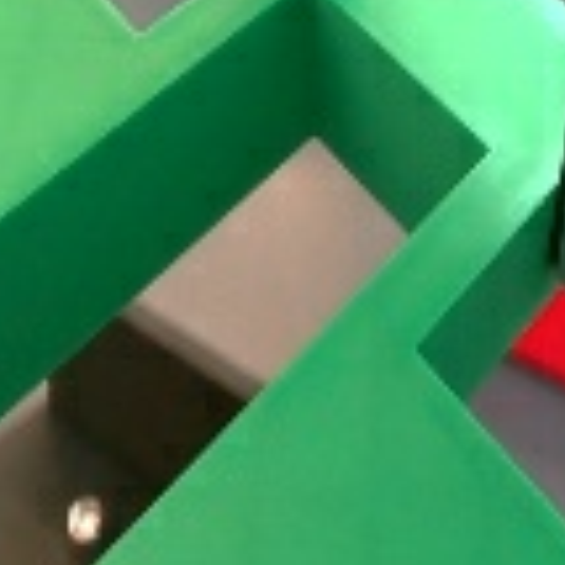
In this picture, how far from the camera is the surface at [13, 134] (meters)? approximately 0.143 m
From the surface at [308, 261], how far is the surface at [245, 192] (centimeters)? approximately 19.6 cm
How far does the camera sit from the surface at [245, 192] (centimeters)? approximately 16.9 cm
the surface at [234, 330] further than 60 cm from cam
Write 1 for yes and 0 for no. 0
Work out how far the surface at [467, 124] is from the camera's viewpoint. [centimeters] approximately 13.3 cm
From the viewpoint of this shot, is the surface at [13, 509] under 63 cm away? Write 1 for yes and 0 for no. 1
